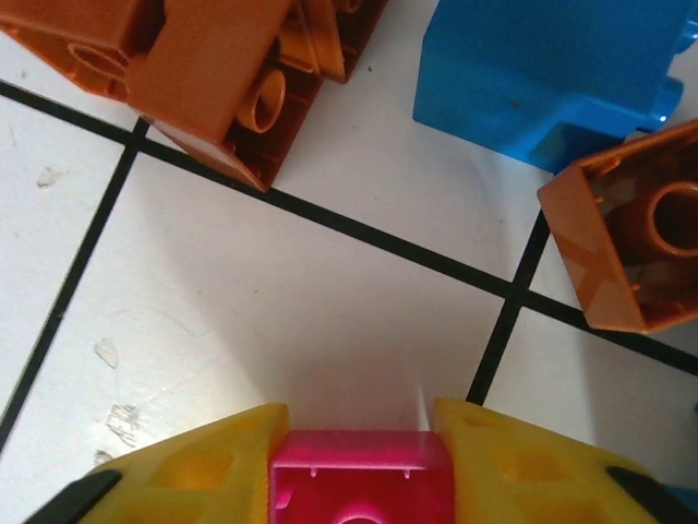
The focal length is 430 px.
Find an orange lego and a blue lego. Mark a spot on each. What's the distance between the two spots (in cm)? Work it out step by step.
Orange lego: at (622, 207), depth ≈ 8.0 cm
Blue lego: at (546, 82), depth ≈ 6.9 cm
Difference in the image plane ≈ 2.7 cm
Depth difference = 8.0 - 6.9 = 1.1 cm
Straight-line distance = √(difference in the image plane² + depth difference²) = √(2.7² + 1.1²) = 2.9 cm
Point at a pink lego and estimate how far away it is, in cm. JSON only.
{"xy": [331, 477], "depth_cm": 8.7}
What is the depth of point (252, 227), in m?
0.10
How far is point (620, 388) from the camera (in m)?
0.09
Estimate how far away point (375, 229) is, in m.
0.10
